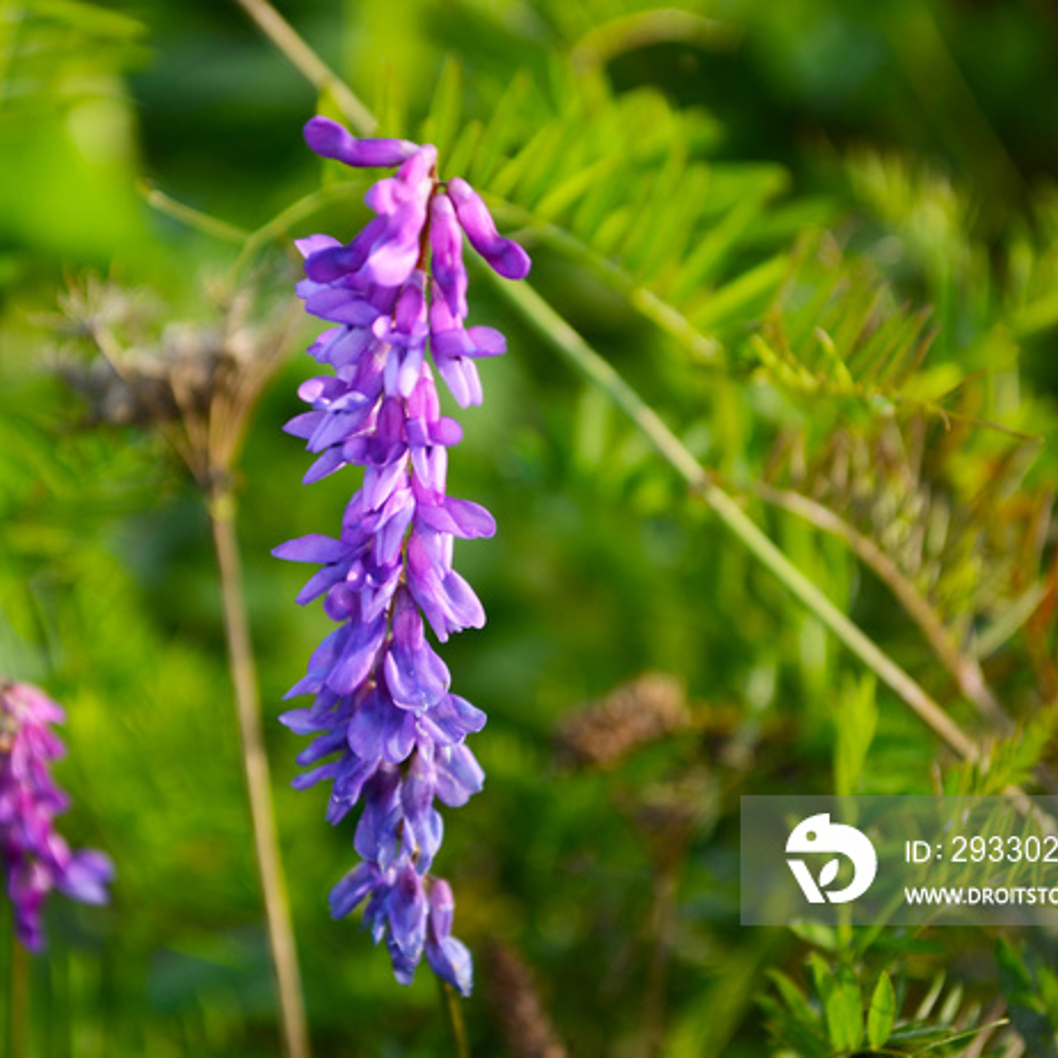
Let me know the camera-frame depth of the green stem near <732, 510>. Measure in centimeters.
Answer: 22.5 centimeters
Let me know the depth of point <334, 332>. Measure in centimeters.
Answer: 16.5 centimeters
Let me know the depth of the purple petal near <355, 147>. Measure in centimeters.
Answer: 16.7 centimeters
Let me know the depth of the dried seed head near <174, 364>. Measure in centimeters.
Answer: 22.0 centimeters
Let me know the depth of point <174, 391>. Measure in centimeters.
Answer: 21.7 centimeters
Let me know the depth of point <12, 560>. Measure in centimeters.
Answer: 25.5 centimeters
